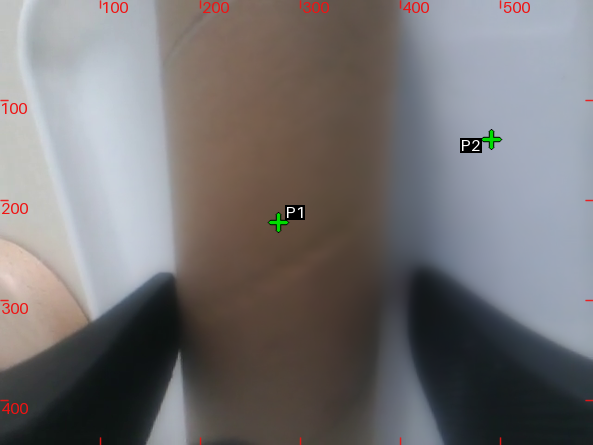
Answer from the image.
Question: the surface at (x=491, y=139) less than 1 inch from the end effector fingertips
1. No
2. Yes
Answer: 1

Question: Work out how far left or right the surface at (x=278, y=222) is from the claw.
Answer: 0.2 inches left.

